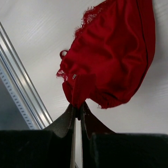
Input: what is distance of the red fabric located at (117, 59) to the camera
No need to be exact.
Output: roughly 7 inches
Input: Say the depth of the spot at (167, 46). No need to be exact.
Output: roughly 6 inches
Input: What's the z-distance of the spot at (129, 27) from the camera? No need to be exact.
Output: roughly 6 inches
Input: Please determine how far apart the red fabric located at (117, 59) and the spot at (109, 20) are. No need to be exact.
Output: roughly 2 inches
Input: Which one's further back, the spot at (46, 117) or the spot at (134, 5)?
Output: the spot at (46, 117)
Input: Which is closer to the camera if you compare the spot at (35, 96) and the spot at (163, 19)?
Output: the spot at (163, 19)
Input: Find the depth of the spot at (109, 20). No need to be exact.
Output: roughly 7 inches
